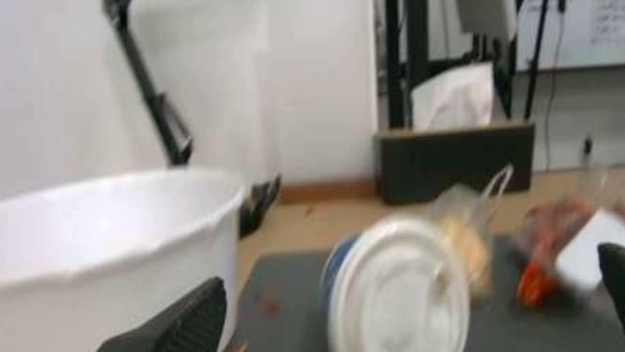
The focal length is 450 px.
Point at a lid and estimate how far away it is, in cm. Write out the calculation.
Location: (398, 308)
Edges: (329, 315), (468, 315)
Size in pixels = 468 - 329 = 139 px
Actual size ≈ 8.9 cm
Distance from the camera = focal length · actual size / size in pixels = 450 · 8.9 / 139 = 28.8 cm
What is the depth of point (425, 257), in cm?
27.1
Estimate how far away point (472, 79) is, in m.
0.689
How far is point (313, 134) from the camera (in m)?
0.704
